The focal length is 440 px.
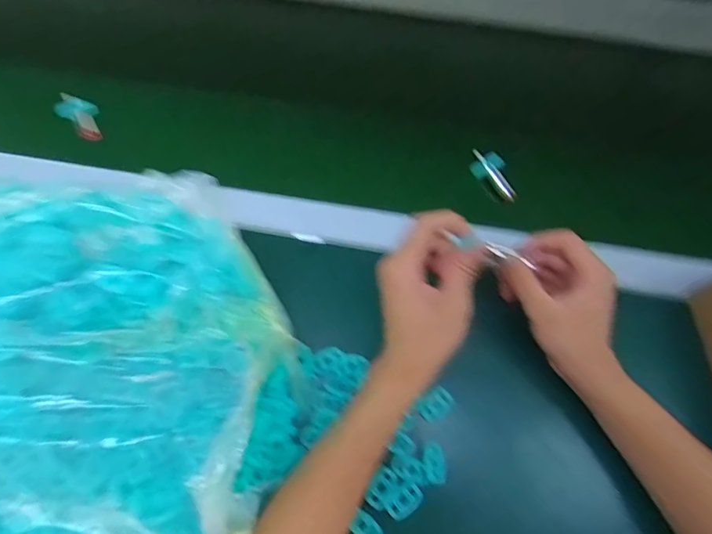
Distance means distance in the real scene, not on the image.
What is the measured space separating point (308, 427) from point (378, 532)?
10.3 cm

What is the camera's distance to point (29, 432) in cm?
29.0

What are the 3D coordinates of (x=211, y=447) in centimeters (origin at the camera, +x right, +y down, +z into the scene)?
(-10.1, 12.5, 30.1)

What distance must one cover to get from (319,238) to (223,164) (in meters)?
0.363

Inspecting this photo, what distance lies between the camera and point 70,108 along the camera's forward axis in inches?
19.00

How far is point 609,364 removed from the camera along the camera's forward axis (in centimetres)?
38.7

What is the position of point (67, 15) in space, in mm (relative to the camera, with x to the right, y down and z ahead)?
(-432, -377, 637)

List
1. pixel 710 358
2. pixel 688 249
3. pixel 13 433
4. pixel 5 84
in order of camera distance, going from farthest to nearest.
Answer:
pixel 688 249
pixel 5 84
pixel 710 358
pixel 13 433

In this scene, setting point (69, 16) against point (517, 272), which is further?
point (69, 16)

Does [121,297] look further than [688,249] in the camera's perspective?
No

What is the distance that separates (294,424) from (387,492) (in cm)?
9.8

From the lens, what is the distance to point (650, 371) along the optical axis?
18.22 inches

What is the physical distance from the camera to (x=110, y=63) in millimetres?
671

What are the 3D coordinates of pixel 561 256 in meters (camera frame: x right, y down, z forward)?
(0.180, -0.009, 0.407)

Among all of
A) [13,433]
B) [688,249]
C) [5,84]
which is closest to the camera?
[13,433]

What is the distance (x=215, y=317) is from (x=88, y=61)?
57.7 cm

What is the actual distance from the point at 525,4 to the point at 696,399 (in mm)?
866

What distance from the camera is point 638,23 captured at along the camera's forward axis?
76.2 cm

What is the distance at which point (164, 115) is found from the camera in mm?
708

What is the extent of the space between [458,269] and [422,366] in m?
0.081

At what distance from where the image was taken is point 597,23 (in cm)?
86.0

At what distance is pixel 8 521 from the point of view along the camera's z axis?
275 mm

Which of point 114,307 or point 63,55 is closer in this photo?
point 114,307
